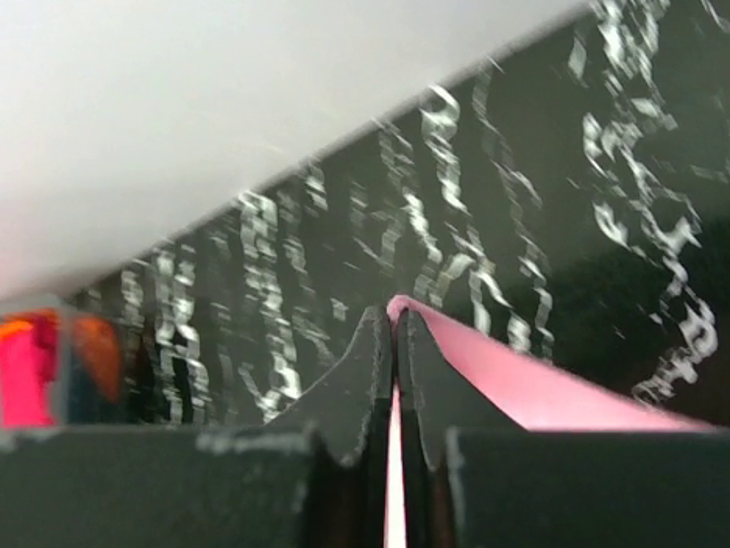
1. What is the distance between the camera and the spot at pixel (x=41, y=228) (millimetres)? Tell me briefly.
The camera is separated from the spot at pixel (x=41, y=228) by 576 mm.
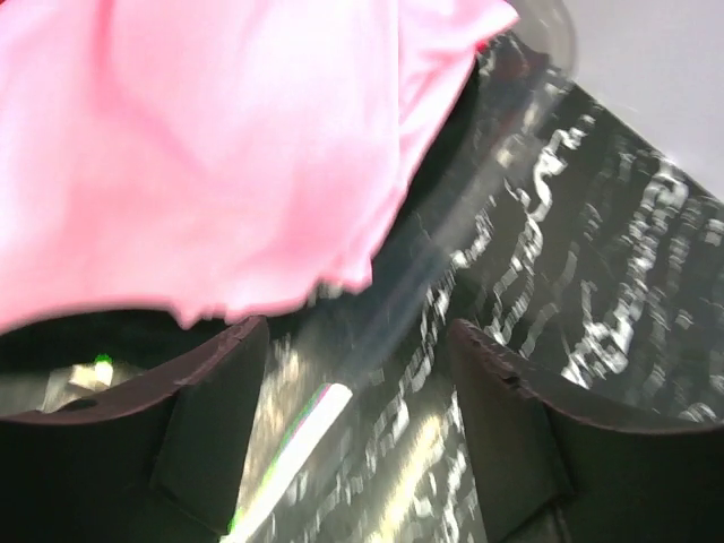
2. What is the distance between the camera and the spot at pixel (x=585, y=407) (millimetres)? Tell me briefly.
The camera is separated from the spot at pixel (x=585, y=407) by 79 mm.
